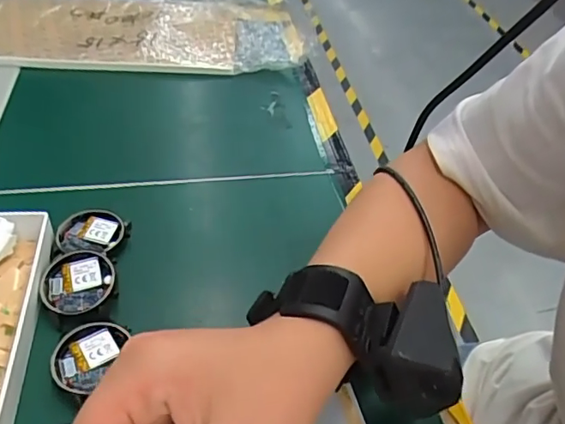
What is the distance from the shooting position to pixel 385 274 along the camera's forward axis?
297 millimetres

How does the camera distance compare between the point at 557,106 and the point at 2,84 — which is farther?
the point at 2,84

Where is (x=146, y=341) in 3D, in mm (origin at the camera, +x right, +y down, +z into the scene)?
(-51, 49, 199)

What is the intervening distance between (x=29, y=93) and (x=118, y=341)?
1.191 ft

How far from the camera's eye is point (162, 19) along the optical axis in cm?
60.9

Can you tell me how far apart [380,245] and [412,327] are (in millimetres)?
71

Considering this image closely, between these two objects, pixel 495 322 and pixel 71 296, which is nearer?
pixel 71 296

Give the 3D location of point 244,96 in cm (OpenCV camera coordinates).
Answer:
(-3.7, -11.3, 51.9)

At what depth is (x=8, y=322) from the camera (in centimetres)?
30.8

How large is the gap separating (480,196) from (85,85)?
0.412 m

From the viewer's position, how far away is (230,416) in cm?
19.1

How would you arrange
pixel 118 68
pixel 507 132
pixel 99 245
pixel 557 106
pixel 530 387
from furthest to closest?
pixel 118 68, pixel 530 387, pixel 99 245, pixel 507 132, pixel 557 106

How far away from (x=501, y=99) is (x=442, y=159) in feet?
0.160

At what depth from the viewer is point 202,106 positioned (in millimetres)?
504

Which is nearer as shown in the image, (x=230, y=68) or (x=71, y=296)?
(x=71, y=296)

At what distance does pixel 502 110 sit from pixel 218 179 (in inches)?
8.55

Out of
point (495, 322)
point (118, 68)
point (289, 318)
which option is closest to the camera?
point (289, 318)

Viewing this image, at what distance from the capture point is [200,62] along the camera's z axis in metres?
0.551

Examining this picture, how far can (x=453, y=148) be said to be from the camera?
1.084 feet

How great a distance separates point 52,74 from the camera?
547mm

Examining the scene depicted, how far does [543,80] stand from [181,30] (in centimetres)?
42.8

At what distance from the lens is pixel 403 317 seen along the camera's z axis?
252mm

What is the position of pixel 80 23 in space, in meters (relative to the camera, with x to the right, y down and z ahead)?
(-0.231, -0.215, 0.605)
